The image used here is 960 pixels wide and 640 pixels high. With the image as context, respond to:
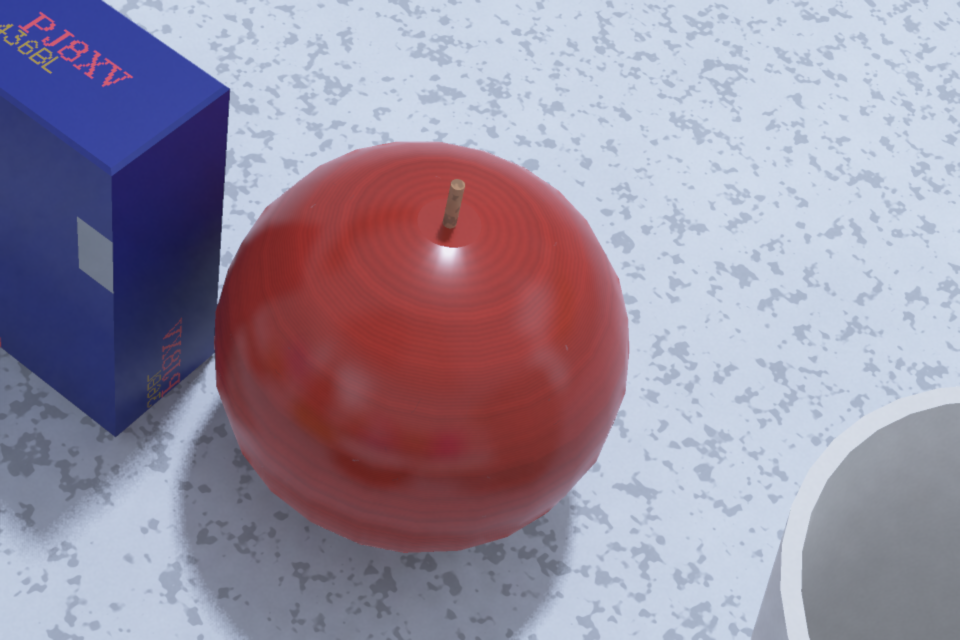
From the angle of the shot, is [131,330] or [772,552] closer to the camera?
[131,330]

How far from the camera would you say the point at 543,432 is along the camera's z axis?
30.4cm

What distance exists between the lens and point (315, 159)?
407 millimetres

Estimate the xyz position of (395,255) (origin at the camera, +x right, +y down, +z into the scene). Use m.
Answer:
(-0.015, -0.011, 0.299)

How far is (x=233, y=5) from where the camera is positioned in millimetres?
435

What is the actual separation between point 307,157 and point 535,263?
4.66 inches

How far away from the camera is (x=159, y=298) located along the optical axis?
33.1 cm

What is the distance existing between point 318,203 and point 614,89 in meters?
0.148

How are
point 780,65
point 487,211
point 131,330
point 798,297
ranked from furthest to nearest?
1. point 780,65
2. point 798,297
3. point 131,330
4. point 487,211

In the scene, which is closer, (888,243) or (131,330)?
(131,330)

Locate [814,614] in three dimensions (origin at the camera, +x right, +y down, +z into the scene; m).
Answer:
(0.058, 0.051, 0.299)

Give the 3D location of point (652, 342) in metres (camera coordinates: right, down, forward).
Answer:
(0.039, 0.005, 0.390)

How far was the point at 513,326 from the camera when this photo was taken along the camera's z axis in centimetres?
29.8

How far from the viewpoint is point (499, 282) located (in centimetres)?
30.0

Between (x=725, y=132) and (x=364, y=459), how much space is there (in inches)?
6.85

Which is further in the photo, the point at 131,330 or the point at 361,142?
the point at 361,142

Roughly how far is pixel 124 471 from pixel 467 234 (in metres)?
0.095

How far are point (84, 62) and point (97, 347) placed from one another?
2.30 inches

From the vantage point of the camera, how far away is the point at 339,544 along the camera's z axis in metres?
0.346

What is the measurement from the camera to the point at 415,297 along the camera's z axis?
296 millimetres

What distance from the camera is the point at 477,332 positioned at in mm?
296

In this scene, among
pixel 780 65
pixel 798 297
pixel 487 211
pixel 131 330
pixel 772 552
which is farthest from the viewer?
pixel 780 65

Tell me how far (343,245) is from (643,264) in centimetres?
12.0
